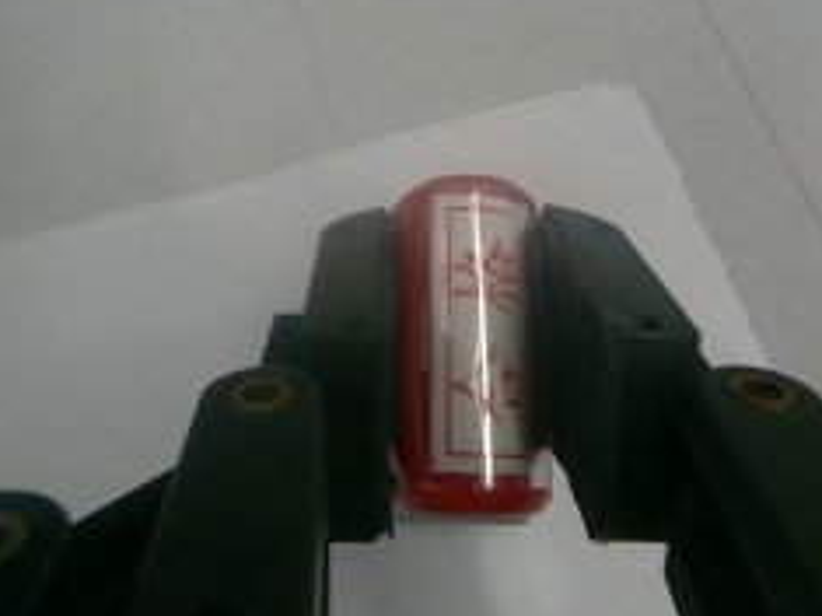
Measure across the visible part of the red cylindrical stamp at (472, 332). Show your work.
Physical span ≈ 4.0 cm
Endpoints: (472, 176), (472, 512)
Span in pixels = 512 - 176 = 336 px
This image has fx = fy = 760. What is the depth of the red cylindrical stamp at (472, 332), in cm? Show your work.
Distance from the camera = focal length · physical span / span in pixels = 760 · 4.0 / 336 = 9.0 cm
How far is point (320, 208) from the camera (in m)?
0.16
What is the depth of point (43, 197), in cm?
15.6
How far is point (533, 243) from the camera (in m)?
0.10
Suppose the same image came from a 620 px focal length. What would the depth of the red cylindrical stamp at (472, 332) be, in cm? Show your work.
Distance from the camera = focal length · physical span / span in pixels = 620 · 4.0 / 336 = 7.4 cm
